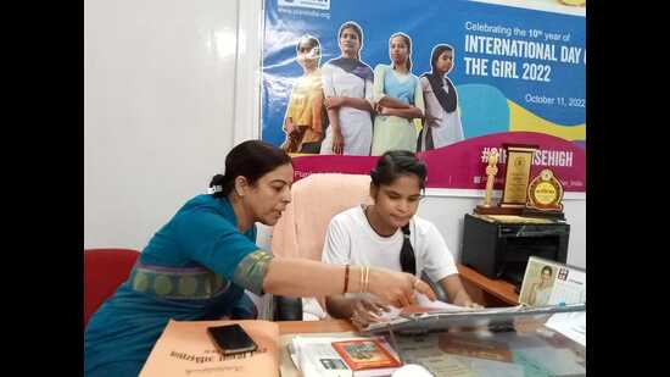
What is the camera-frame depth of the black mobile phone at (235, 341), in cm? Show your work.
Edges: (207, 329), (257, 348)
Actual size across the view ≈ 10.9 cm
Size in the image = √((257 − 207)² + (348 − 329)²) = 53 px
Focal length ≈ 480 px
Distance = focal length × actual size ÷ size in the image = 480 × 10.9 ÷ 53 = 98.7 cm
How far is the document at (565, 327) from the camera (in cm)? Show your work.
Edges: (545, 325), (585, 325)
Actual size across the view ≈ 9.6 cm
Size in the image = 585 − 545 = 40 px
Distance = focal length × actual size ÷ size in the image = 480 × 9.6 ÷ 40 = 115.2 cm
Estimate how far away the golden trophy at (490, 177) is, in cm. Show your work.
Edges: (494, 147), (487, 207)
Actual size across the view ≈ 30.7 cm
Size in the image = √((494 − 487)² + (207 − 147)²) = 60 px
Distance = focal length × actual size ÷ size in the image = 480 × 30.7 ÷ 60 = 245.6 cm
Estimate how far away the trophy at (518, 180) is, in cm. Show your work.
Edges: (521, 145), (516, 207)
Actual size across the view ≈ 31.7 cm
Size in the image = √((521 − 516)² + (207 − 145)²) = 62 px
Distance = focal length × actual size ÷ size in the image = 480 × 31.7 ÷ 62 = 245.4 cm
